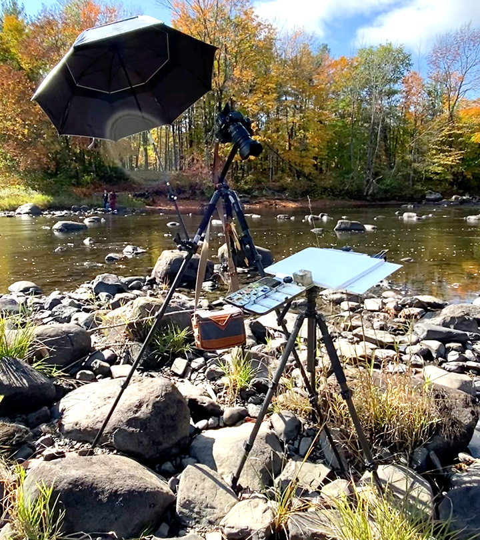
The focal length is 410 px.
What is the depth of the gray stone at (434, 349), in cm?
442.6
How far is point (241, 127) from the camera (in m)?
2.305
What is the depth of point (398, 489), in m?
2.150
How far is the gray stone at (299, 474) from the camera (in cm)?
236.5
